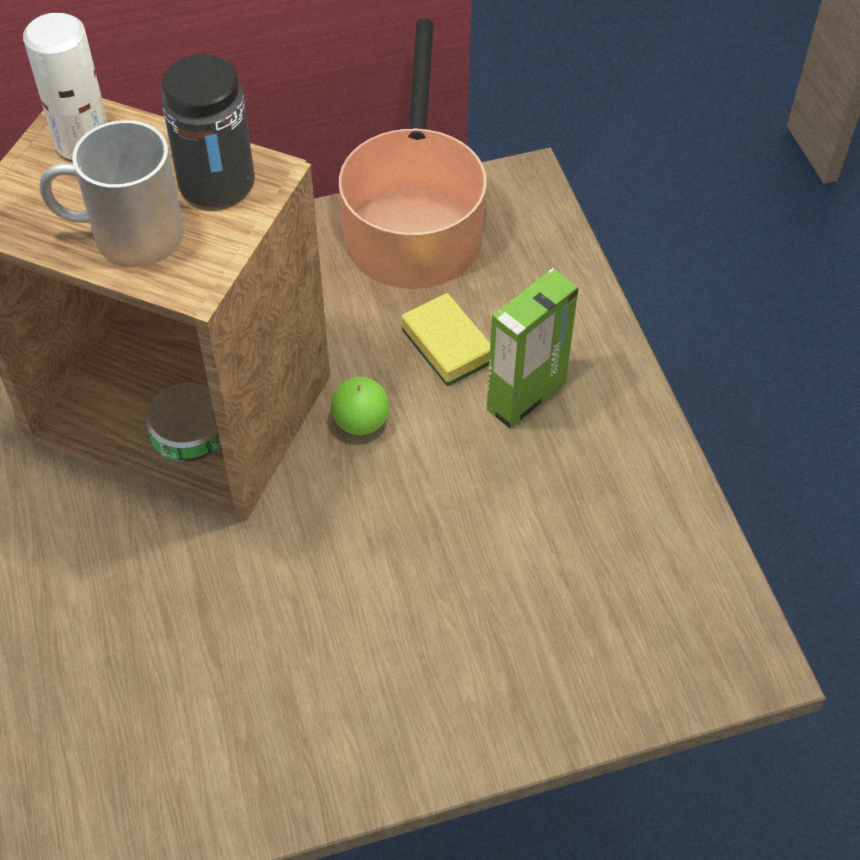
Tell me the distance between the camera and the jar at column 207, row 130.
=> Roughly 4 feet
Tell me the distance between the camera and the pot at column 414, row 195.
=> Roughly 6 feet
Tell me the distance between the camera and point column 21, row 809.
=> Roughly 4 feet
